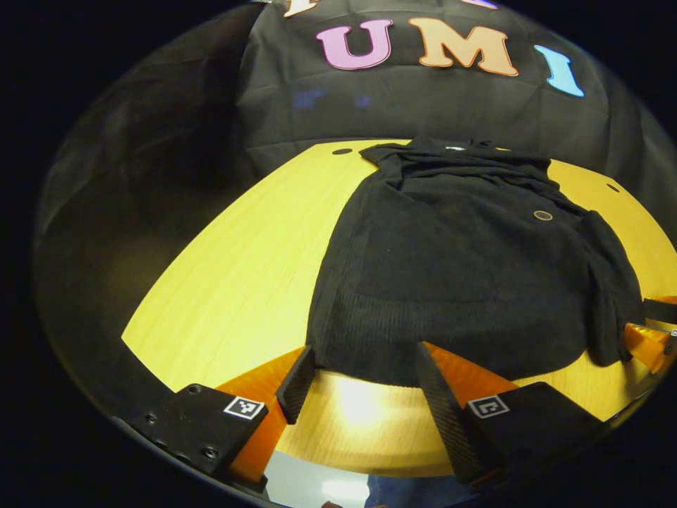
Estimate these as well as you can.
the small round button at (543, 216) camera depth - 190 millimeters
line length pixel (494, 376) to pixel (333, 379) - 99 millimeters
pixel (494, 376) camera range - 73 millimeters
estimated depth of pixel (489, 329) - 122 millimeters
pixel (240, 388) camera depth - 80 millimeters
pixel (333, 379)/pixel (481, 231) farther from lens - pixel (481, 231)
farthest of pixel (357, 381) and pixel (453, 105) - pixel (453, 105)
